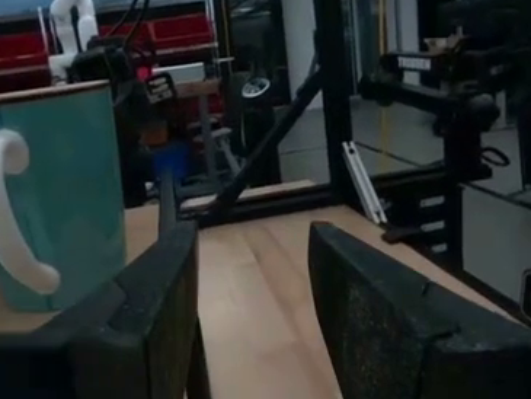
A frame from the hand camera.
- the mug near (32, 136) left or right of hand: left
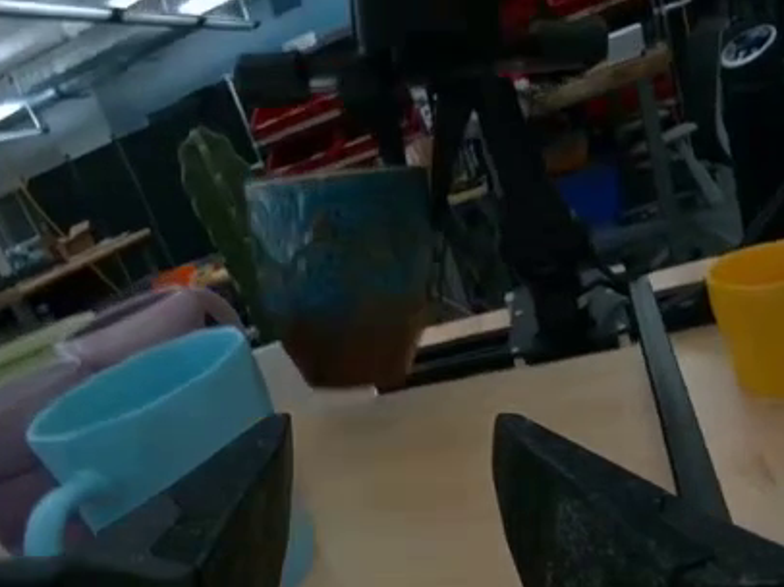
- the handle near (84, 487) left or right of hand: left
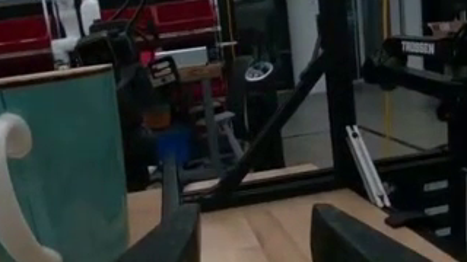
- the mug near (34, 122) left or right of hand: left
